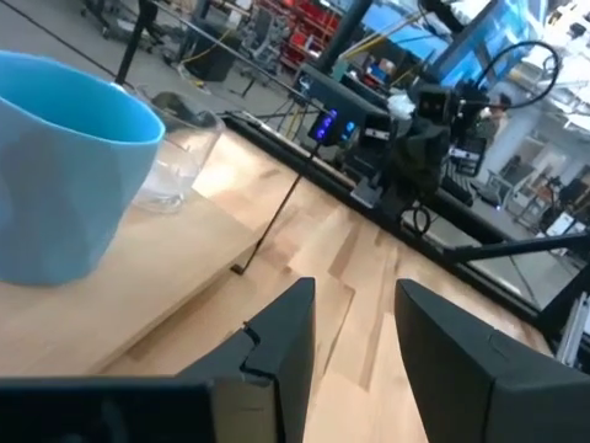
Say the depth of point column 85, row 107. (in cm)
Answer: The depth is 25.6 cm.
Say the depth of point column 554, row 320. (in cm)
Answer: The depth is 72.5 cm.
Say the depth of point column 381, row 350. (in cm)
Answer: The depth is 35.8 cm.
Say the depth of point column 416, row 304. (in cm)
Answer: The depth is 8.6 cm.
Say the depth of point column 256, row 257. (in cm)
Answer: The depth is 38.6 cm.
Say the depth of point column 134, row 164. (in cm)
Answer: The depth is 22.1 cm.
